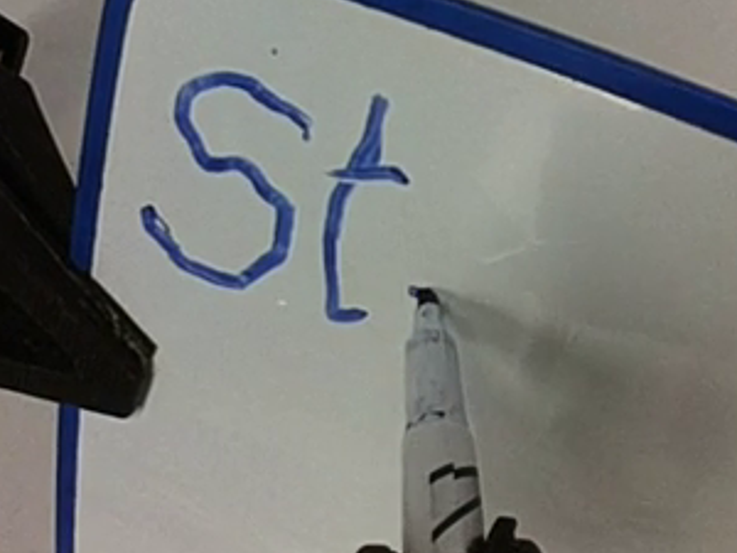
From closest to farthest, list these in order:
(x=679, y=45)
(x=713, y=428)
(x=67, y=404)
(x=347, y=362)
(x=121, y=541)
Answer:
1. (x=713, y=428)
2. (x=347, y=362)
3. (x=67, y=404)
4. (x=121, y=541)
5. (x=679, y=45)

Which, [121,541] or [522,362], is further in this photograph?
[121,541]

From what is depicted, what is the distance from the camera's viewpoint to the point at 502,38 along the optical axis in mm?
119

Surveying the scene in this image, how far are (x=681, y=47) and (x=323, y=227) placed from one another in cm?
32.4

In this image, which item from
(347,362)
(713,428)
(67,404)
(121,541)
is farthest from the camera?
(121,541)

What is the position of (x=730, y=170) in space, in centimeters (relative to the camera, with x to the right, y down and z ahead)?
(5.2, -1.4, 11.4)

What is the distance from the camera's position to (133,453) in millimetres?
185

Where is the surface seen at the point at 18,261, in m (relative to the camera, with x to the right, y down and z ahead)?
(-0.069, -0.001, 0.158)

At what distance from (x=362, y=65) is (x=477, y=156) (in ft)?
0.07

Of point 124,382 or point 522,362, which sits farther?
point 124,382

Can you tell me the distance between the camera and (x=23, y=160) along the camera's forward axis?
17.4cm

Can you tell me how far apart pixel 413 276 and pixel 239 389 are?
0.05m

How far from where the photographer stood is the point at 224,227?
150mm

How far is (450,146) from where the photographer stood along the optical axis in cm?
12.8

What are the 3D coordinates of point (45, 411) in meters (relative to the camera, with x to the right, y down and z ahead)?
(-0.119, 0.052, 0.297)

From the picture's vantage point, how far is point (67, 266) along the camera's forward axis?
0.16 metres

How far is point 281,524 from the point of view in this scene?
17.6 cm

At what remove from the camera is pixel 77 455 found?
0.19 metres

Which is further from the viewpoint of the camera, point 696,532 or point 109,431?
point 109,431

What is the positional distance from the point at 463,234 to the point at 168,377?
0.237 feet

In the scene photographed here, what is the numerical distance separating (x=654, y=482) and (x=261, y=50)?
99mm

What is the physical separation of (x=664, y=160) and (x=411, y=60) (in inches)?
1.61

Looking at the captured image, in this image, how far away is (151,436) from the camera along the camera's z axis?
0.18 meters
